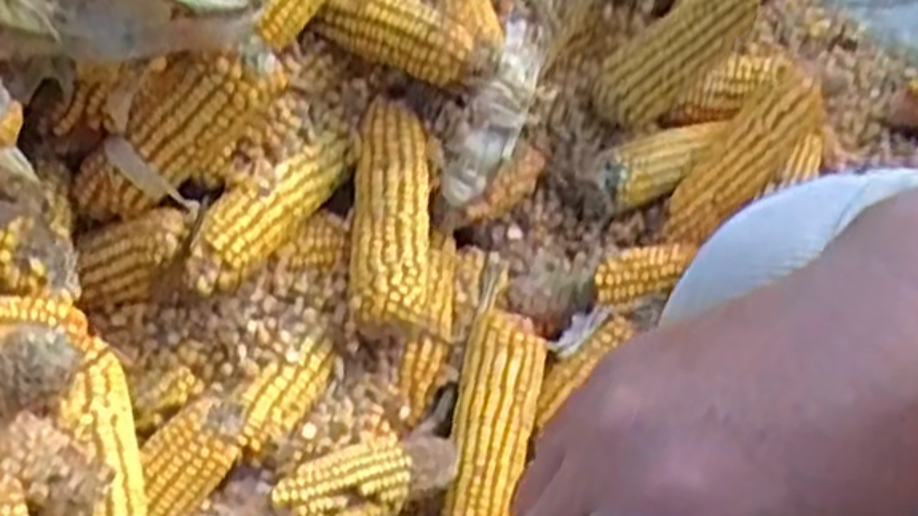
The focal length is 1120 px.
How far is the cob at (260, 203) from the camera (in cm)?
71.0
